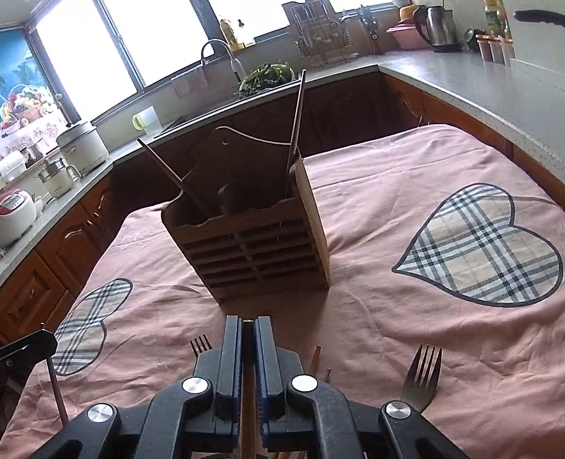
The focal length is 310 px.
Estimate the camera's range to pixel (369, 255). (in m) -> 0.353 metres.
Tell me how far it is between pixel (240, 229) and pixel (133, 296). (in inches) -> 10.1 inches.
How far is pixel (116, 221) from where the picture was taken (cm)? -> 142.4 centimetres.
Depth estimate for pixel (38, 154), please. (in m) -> 1.511 metres.
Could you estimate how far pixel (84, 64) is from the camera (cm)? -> 178.6 centimetres.
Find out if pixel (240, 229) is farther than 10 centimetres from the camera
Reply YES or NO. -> YES.
